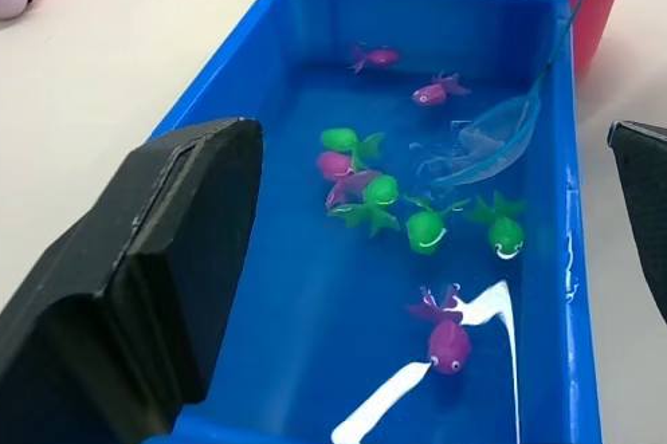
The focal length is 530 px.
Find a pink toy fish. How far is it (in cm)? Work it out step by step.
Pixel: (431, 95)
Opposite edges: (412, 99), (458, 81)
Apparent size = √((458 - 412)² + (99 - 81)²) = 49 px
Real size ≈ 3.3 cm
Distance = focal length · real size / apparent size = 530 · 3.3 / 49 = 35.7 cm
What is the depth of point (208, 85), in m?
0.26
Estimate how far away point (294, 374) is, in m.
0.21
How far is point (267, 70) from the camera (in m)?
0.32
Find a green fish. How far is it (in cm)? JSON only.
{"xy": [506, 236], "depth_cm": 24.5}
